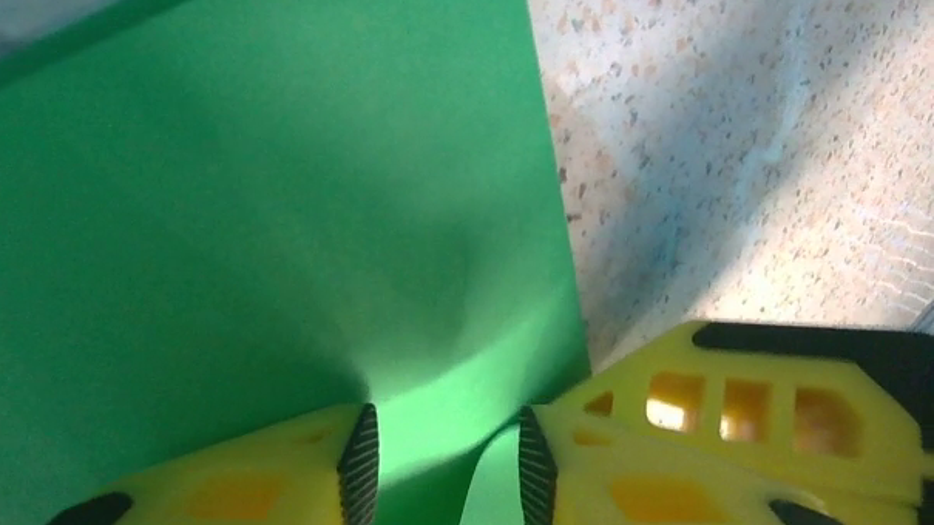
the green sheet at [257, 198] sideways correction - 2 cm left
